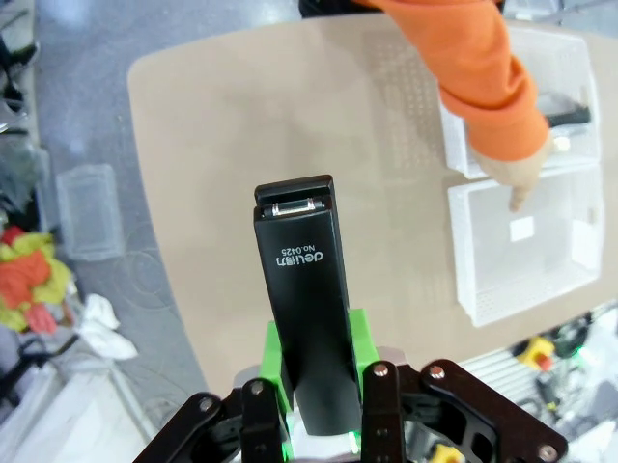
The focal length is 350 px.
What width must the gripper clear to close on the black stapler at column 309, row 309?
A. 0.6 inches
B. 1.0 inches
C. 0.3 inches
B

